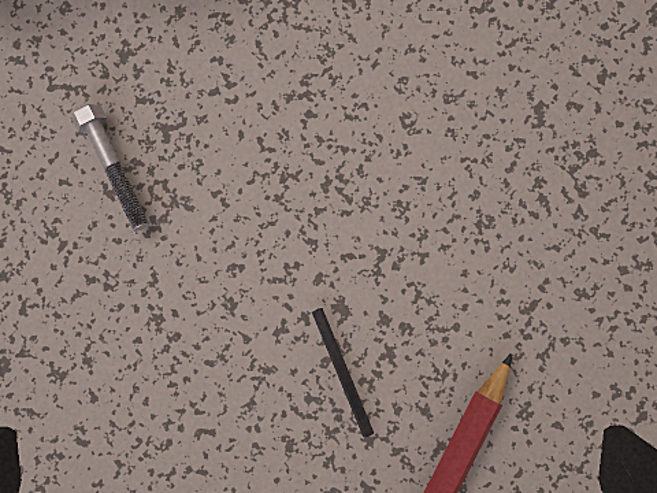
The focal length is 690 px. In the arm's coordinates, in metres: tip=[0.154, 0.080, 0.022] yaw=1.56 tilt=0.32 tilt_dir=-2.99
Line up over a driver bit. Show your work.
Driver bit: at (342, 373)
Going straight down, the gripper lands at: (330, 375)
Gap right in the image ≈ 0.004 m
Gap up in the image ≈ 0.001 m
Image right, in the arm's axes = (cos(yaw), sin(yaw)) = (cos(1.56), sin(1.56)) = (0.011, 1.000)
Image up, in the arm's axes = (-sin(yaw), cos(yaw)) = (-1.000, 0.011)
Move = gap right * image right + gap up * image up = 0.004 * (0.011, 1.000) + 0.001 * (-1.000, 0.011) = (-0.001, 0.004) m
Target = tip + move = (0.154, 0.080) + (-0.001, 0.004) = (0.153, 0.084) m
Length of the move = sqrt((-0.001)^2 + 0.004^2) = 0.004 m
Already lined up (within 0.02 m)? 0.004 < 0.02, so yes
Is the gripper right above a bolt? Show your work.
Bolt: at (110, 162)
Going straight down, the gripper lands at: (330, 375)
Gap right in the image ≈ -0.072 m
Gap up in the image ≈ 0.071 m
Image right, in the arm's axes = (cos(yaw), sin(yaw)) = (cos(1.56), sin(1.56)) = (0.011, 1.000)
Image up, in the arm's axes = (-sin(yaw), cos(yaw)) = (-1.000, 0.011)
Move = gap right * image right + gap up * image up = -0.072 * (0.011, 1.000) + 0.071 * (-1.000, 0.011) = (-0.072, -0.071) m
Target = tip + move = (0.154, 0.080) + (-0.072, -0.071) = (0.082, 0.009) m
Length of the move = sqrt((-0.072)^2 + (-0.071)^2) = 0.101 m
Lined up (within 0.02 m)? 0.101 >= 0.02, so no
